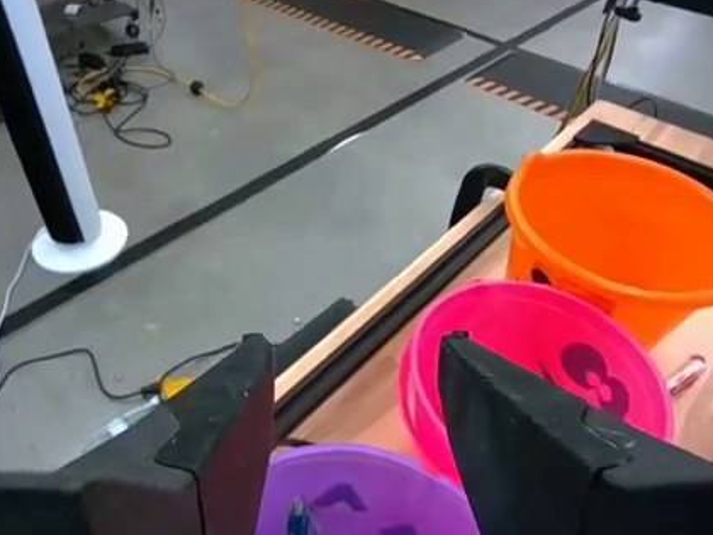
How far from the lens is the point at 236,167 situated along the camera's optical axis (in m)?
2.04

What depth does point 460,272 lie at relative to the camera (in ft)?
1.74

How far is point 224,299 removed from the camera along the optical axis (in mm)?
1569

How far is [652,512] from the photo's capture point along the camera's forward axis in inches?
2.05

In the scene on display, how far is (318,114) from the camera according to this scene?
235.3 cm

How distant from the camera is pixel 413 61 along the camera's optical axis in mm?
2771

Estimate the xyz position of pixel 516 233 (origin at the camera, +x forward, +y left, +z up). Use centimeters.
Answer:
(40.0, -11.2, 2.4)

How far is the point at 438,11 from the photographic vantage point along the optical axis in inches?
128.55

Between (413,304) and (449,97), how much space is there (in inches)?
87.75

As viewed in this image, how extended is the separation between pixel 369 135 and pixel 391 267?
77.3cm

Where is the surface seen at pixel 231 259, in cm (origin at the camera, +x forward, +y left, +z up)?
(169.3, 39.1, 2.7)

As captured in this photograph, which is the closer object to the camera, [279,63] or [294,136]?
[294,136]

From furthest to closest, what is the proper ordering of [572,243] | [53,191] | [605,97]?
[605,97] > [53,191] > [572,243]

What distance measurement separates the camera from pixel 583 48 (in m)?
3.01

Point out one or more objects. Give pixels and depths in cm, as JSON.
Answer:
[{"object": "purple bucket", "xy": [353, 501], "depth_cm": 28.6}]

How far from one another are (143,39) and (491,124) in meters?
1.84

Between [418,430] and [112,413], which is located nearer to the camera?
[418,430]

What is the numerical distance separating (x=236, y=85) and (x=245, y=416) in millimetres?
2623
